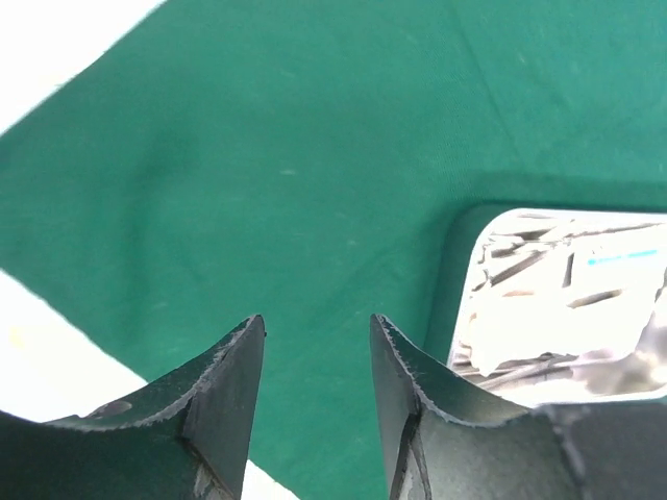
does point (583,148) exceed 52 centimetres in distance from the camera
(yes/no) no
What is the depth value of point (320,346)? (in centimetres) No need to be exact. It's roughly 29 centimetres from the lens.
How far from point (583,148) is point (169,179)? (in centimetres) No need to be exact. Close to 28 centimetres.
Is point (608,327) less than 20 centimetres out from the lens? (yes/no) no
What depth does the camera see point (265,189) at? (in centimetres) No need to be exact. Approximately 24 centimetres.
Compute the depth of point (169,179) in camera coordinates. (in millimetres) About 225 millimetres.
